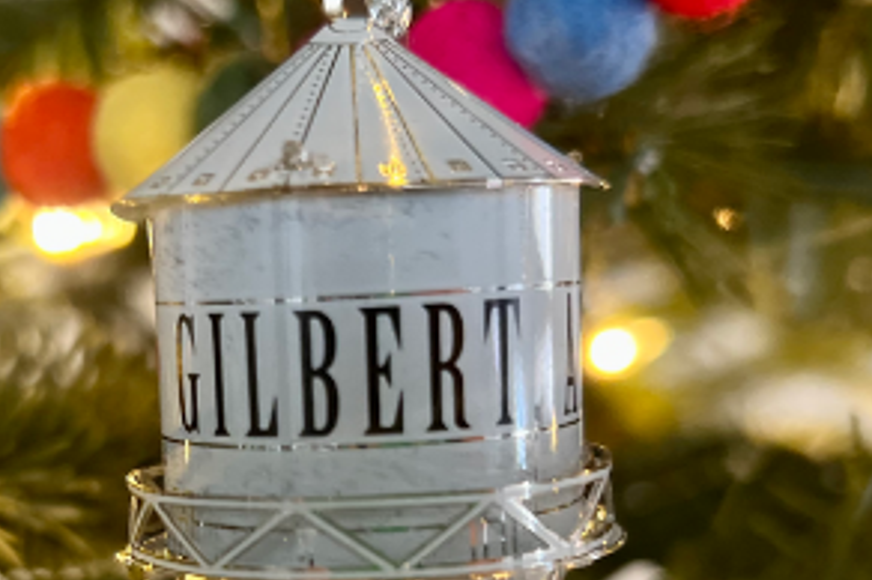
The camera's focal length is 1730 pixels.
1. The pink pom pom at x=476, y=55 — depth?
0.221 meters
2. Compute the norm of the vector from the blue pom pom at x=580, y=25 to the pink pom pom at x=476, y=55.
0.015 meters
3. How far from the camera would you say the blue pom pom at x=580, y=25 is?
0.213 meters
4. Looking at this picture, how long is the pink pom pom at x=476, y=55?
0.020 meters
